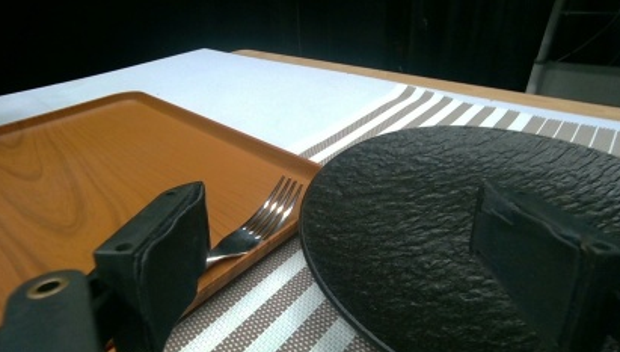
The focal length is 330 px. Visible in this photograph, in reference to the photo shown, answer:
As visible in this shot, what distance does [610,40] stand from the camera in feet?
4.273

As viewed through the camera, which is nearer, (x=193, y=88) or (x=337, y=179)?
(x=337, y=179)

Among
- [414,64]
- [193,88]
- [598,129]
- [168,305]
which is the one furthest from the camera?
[414,64]

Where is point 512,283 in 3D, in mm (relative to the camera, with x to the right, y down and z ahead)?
(48, 25, 77)

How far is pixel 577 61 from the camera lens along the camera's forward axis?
4.502 ft

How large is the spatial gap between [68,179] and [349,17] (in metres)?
1.541

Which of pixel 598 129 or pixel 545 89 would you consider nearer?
pixel 598 129

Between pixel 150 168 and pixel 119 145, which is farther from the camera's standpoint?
pixel 119 145

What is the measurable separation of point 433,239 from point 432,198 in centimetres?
3.8

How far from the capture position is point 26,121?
380 mm

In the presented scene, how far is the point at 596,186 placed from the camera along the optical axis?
0.196 meters

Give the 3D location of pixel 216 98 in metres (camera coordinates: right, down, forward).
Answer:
(-0.123, -0.101, 0.431)

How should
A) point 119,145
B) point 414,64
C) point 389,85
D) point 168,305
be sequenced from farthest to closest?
point 414,64, point 389,85, point 119,145, point 168,305

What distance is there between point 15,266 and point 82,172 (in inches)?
4.36

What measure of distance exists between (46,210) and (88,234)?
5.7cm

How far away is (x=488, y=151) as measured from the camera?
236mm

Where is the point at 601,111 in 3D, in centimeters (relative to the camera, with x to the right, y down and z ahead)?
(29.0, -6.5, 32.5)

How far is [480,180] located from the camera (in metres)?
0.219

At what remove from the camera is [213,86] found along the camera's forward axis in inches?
18.84

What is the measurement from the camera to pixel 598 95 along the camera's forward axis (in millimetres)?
1244

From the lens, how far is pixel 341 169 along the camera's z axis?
22.2 centimetres

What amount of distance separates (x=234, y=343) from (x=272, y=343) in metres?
0.017

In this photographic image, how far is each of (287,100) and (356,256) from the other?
284 mm
